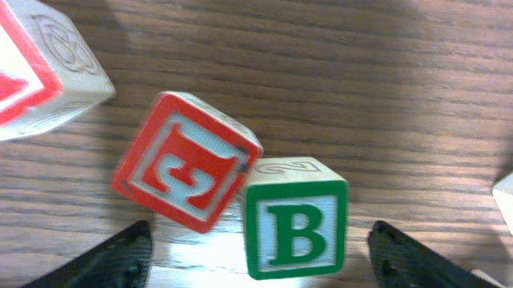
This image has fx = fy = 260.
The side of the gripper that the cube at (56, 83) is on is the left.
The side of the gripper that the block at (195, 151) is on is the left.
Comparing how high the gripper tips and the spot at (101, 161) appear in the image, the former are lower.
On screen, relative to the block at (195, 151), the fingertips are lower.
